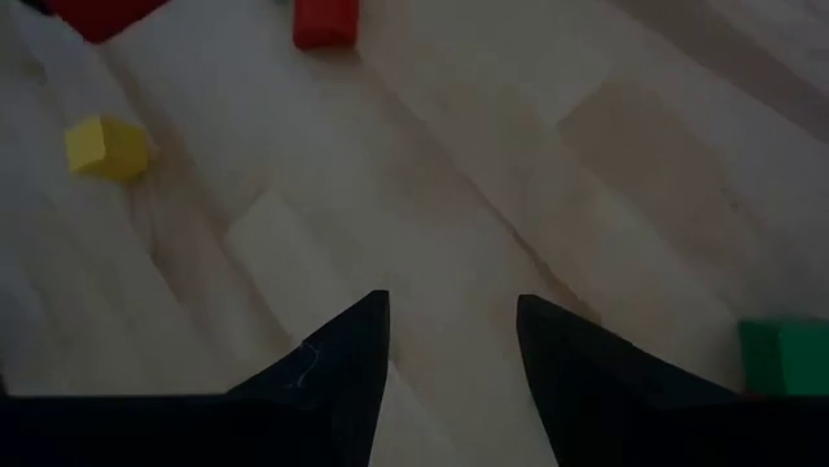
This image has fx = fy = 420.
If the red block @ <324, 23> were stacked directly on top of the green block @ <781, 357>, which way would the red block @ <324, 23> have to shift sideways in the image: right or left? Right
If you stuck a marker halfway between the green block @ <781, 357> and the red block @ <324, 23>, which side of the marker would the red block @ <324, 23> be on, left or right? Left
Suppose the red block @ <324, 23> and the green block @ <781, 357> were shifted, keeping their distances from the camera, so it looked straight through both. Which would be at the back, the green block @ <781, 357> or the red block @ <324, 23>? The red block
With a left-right mirroring error, which side of the gripper would the yellow cube @ <106, 147> show up on in the camera image, left or right? Right
